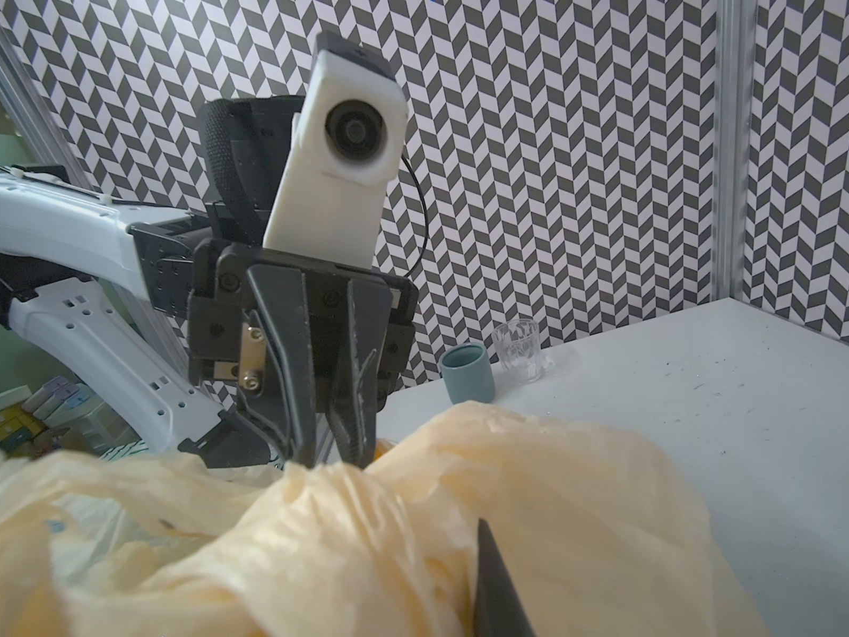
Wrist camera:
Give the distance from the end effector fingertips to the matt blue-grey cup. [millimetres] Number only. 444
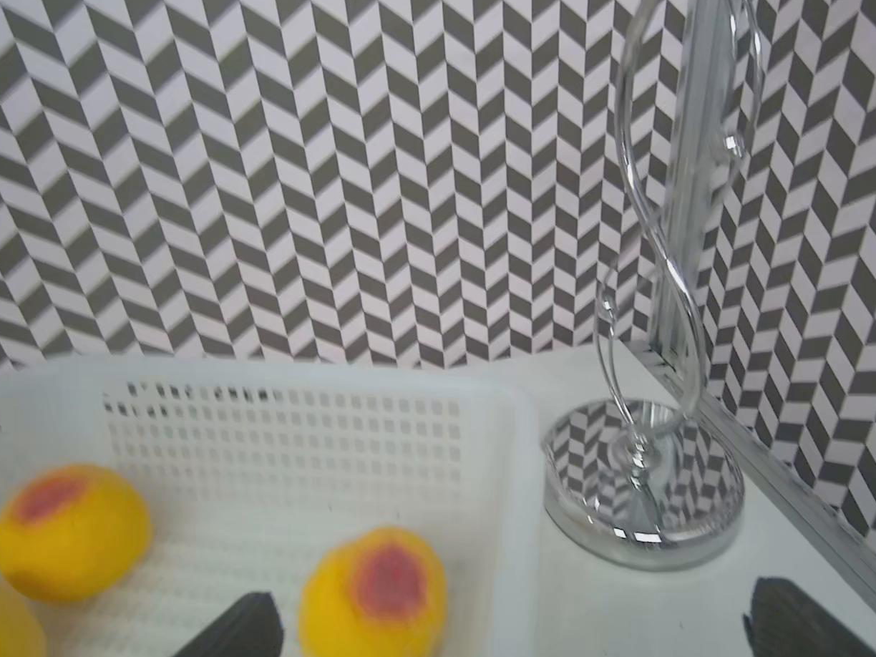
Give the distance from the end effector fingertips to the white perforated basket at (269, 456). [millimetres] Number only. 262
